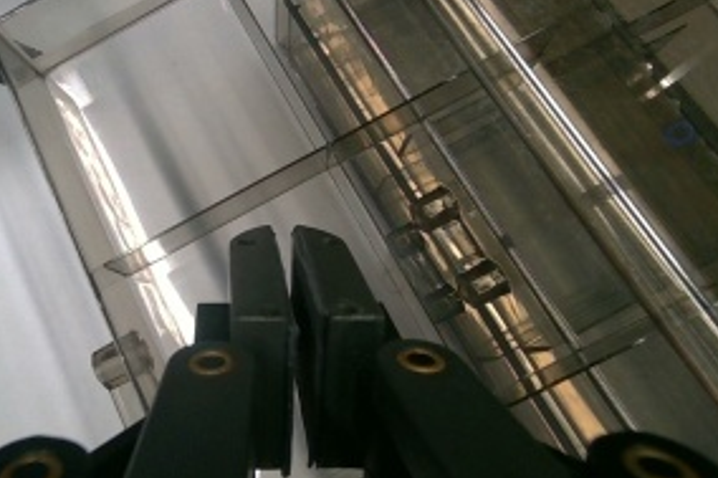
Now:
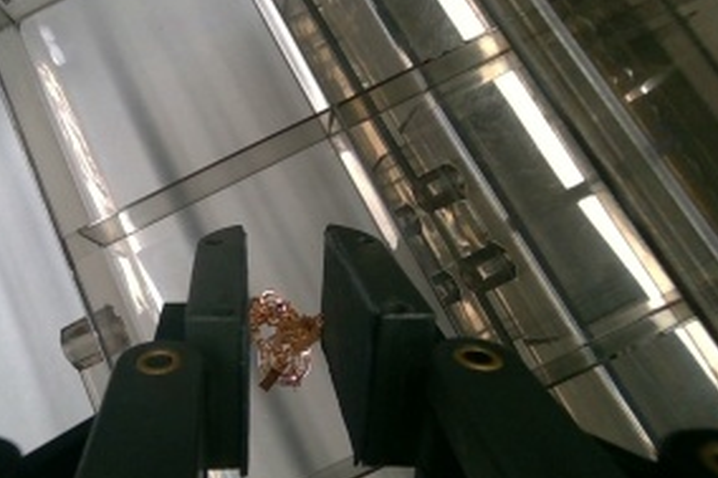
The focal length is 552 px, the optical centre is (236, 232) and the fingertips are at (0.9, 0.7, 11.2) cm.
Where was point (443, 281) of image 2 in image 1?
[446, 295]
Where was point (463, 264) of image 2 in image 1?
[461, 279]
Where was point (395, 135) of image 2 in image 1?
[395, 159]
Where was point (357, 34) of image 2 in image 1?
[355, 63]
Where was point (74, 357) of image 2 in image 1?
[104, 378]
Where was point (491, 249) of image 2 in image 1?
[487, 264]
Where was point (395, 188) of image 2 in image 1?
[400, 205]
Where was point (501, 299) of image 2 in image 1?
[500, 311]
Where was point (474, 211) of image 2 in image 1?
[470, 229]
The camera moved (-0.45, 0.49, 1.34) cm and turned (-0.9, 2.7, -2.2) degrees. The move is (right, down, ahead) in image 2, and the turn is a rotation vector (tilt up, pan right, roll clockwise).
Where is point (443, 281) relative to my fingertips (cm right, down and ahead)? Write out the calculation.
In image 1: (446, 295)
Lens distortion: small
Corrected for the turn = (446, 295) rotated by (0.9, -2.7, 2.2) degrees = (414, 293)
Disparity in x = 414 − 443 = -29 px
Pixels from centre = 414 − 236 = 178 px
Depth = (focal length × move right − pixels from centre × move ahead) / disparity = (552 × (-0.45) − 178 × 1.34) / (-29) = (-248.4 − 238.52) / (-29) = -486.92 / (-29) = 16.8 cm
Right of the camera = (x − centre x) × depth / focal length = (443 − 236) × 16.8 / 552 = 6.3 cm
Down from the camera = (y − centre y) × depth / focal length = (281 − 232) × 16.8 / 552 = 1.5 cm
Offset = (right, down, depth) − fingertips = (6.3, 1.5, 16.8) − (0.9, 0.7, 11.2) = (5.4, 0.8, 5.6) cm
Between the fingers? no
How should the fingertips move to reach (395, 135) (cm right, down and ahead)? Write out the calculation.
In image 1: (395, 159)
Lens distortion: small
Corrected for the turn = (395, 159) rotated by (0.9, -2.7, 2.2) degrees = (370, 157)
Disparity in x = 370 − 395 = -25 px
Pixels from centre = 370 − 236 = 134 px
Depth = (focal length × move right − pixels from centre × move ahead) / disparity = (552 × (-0.45) − 134 × 1.34) / (-25) = (-248.4 − 179.56) / (-25) = -427.96 / (-25) = 17.1 cm
Right of the camera = (x − centre x) × depth / focal length = (395 − 236) × 17.1 / 552 = 4.9 cm
Down from the camera = (y − centre y) × depth / focal length = (135 − 232) × 17.1 / 552 = -3.0 cm
Offset = (right, down, depth) − fingertips = (4.9, -3.0, 17.1) − (0.9, 0.7, 11.2) = (4.0, -3.7, 5.9) cm
Between the fingers? no
